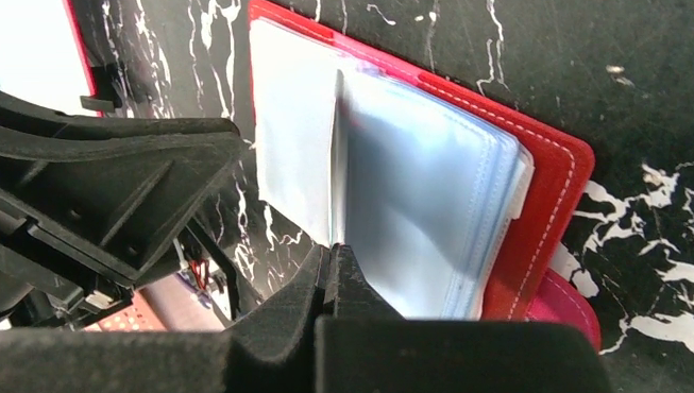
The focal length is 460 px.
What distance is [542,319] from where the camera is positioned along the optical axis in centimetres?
13.7

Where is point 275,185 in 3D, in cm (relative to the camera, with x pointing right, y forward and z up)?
(-3.5, 23.0, 0.5)

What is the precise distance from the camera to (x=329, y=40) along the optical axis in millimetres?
172

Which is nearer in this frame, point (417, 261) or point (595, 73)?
point (595, 73)

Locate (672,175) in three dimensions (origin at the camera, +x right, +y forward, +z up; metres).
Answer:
(0.072, 0.100, 0.005)

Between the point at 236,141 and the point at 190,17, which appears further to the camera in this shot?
the point at 190,17

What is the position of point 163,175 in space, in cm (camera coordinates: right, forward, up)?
(-8.4, 21.1, 0.9)

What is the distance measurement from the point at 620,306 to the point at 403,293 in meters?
0.078

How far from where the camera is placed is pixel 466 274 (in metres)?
0.147

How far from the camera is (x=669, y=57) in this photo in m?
0.093

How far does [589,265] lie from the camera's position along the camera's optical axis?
0.407 ft

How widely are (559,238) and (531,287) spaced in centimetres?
1.9

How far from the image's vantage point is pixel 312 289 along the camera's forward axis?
0.101 metres

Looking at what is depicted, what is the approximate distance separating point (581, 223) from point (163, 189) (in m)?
0.175

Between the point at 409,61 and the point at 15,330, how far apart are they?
0.442ft

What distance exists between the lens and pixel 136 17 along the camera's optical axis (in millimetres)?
340

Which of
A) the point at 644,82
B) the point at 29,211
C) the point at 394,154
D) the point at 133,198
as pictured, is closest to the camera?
the point at 644,82

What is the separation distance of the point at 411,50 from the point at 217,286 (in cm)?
32.0

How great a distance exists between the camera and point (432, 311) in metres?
0.167

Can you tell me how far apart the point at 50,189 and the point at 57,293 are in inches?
1.73

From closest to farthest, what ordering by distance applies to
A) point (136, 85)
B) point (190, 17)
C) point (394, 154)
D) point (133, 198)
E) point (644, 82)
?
point (644, 82)
point (394, 154)
point (133, 198)
point (190, 17)
point (136, 85)

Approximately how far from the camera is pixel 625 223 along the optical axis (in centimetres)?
11.2

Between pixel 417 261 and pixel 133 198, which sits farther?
pixel 133 198
